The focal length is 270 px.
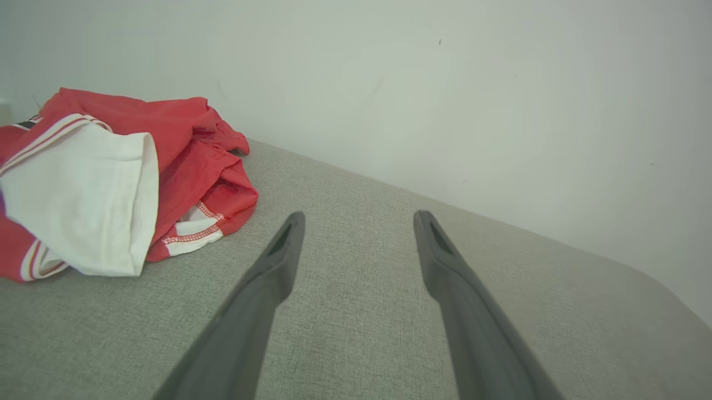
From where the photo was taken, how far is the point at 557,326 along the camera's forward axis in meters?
0.30

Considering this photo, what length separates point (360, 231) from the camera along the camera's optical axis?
12.80 inches

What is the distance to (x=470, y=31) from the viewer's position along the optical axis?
49.6cm

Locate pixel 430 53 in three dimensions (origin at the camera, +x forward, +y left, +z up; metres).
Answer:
(0.517, -0.148, 0.308)

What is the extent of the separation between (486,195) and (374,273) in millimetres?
495

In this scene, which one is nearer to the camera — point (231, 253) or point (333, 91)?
point (231, 253)

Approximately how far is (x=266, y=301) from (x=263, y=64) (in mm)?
594

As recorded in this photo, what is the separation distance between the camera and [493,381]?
2.24 inches

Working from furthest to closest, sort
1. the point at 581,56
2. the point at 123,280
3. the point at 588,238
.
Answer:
the point at 588,238 → the point at 581,56 → the point at 123,280

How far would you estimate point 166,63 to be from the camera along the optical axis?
1.819 feet

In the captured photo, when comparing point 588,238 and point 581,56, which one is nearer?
point 581,56

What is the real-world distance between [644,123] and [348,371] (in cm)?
78.2

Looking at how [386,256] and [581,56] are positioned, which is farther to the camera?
[581,56]

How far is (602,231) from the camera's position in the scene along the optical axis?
2.221ft

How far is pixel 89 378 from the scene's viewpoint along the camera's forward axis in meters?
0.15

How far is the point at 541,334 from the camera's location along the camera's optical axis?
10.96 inches

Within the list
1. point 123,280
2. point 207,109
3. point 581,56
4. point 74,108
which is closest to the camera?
point 123,280

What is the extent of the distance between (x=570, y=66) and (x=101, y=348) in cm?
77.8

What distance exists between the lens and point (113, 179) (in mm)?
213

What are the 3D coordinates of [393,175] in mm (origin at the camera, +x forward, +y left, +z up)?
(645, -93, 86)

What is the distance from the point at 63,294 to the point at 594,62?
32.62 inches

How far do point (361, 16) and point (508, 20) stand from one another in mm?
273

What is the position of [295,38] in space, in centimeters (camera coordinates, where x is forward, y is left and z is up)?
(51.9, 11.4, 33.9)
